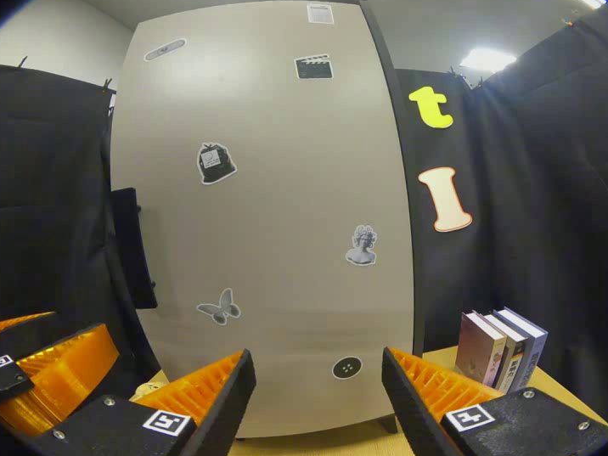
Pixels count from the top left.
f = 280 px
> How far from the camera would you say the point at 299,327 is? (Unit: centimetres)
27.7 centimetres
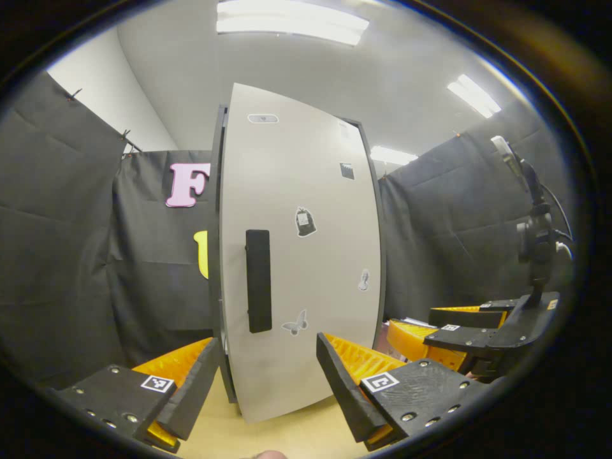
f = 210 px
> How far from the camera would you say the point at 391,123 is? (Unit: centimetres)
233.1 centimetres
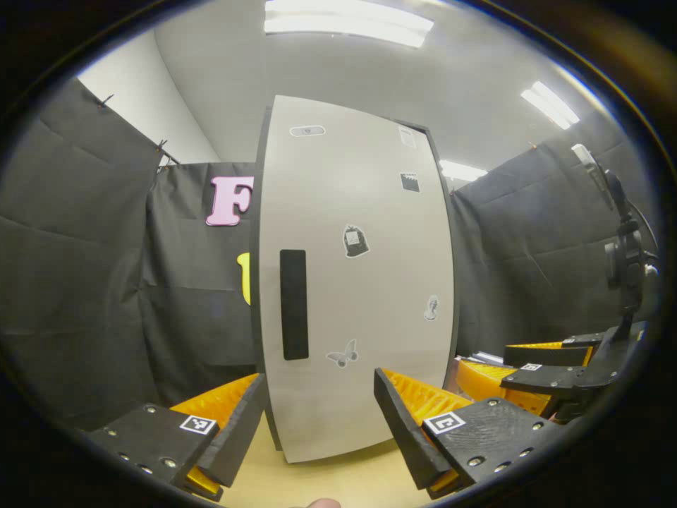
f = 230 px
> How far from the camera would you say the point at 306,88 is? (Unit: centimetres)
156.1 centimetres
